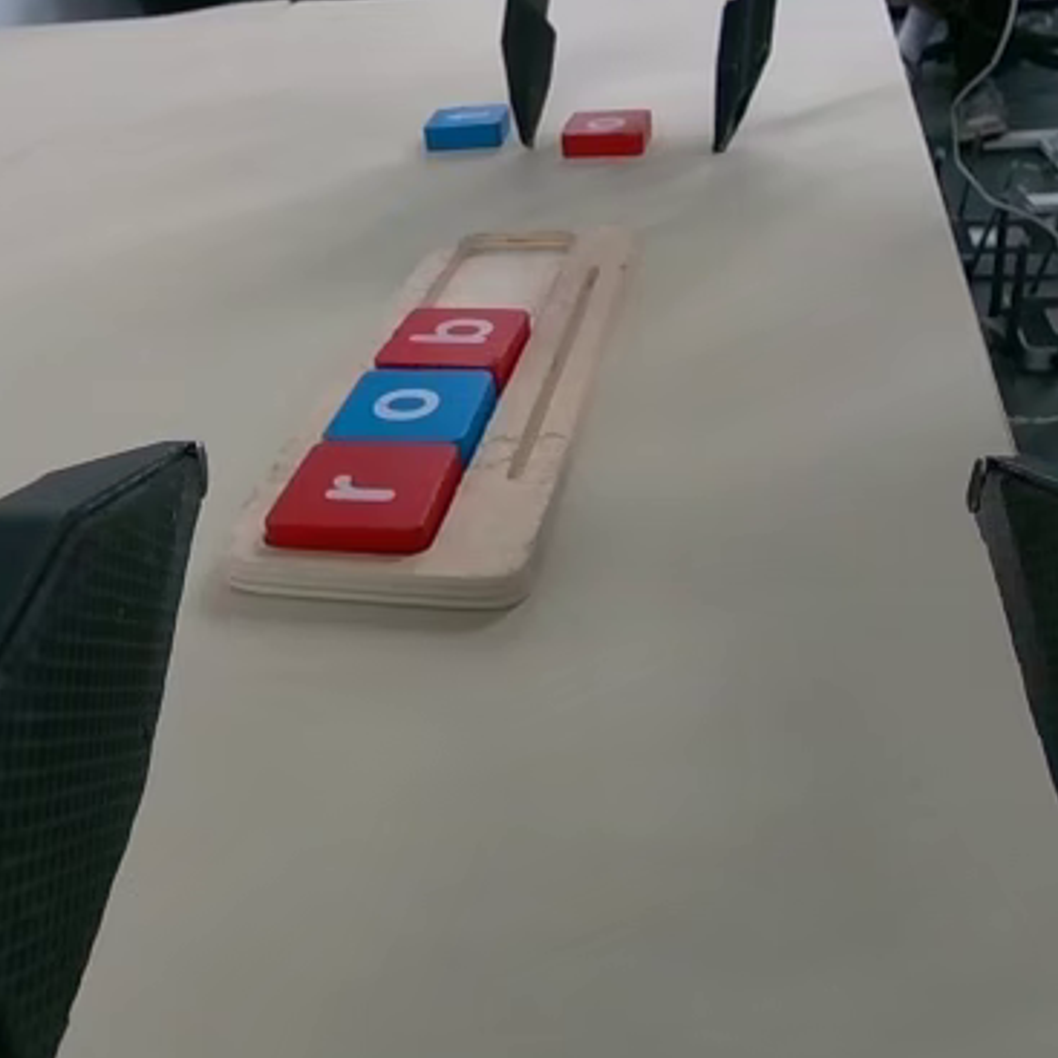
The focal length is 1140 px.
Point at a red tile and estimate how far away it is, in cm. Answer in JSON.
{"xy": [364, 497], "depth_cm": 20.2}
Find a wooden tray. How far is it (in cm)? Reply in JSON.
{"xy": [554, 275], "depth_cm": 29.5}
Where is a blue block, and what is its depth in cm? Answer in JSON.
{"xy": [396, 405], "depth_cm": 23.1}
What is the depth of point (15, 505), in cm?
7.5
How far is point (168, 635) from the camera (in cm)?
9.2
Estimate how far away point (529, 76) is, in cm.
40.9
